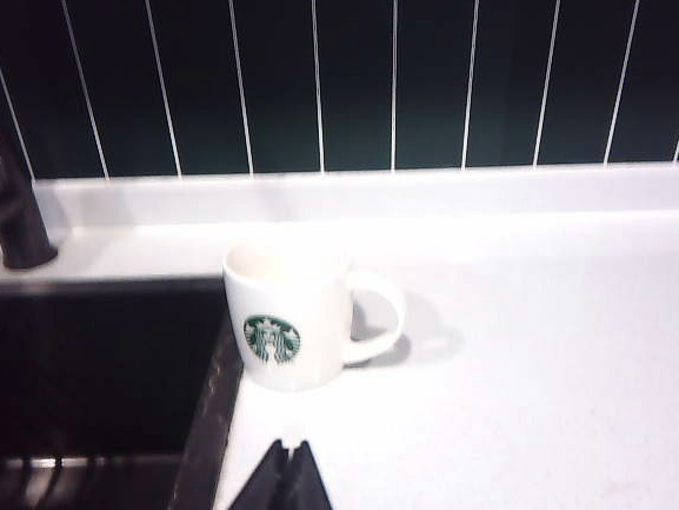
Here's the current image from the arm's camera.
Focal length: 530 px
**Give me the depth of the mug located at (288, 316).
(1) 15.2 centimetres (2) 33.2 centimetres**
(2) 33.2 centimetres

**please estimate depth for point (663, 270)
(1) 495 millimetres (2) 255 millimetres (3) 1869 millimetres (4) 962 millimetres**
(1) 495 millimetres

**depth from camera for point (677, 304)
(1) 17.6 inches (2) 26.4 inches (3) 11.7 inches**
(1) 17.6 inches

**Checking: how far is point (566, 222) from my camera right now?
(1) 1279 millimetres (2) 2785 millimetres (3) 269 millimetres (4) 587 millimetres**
(4) 587 millimetres

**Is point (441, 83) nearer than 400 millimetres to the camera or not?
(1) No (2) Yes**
(1) No

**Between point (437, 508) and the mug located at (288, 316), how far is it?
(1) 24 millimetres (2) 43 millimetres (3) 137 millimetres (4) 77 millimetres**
(3) 137 millimetres

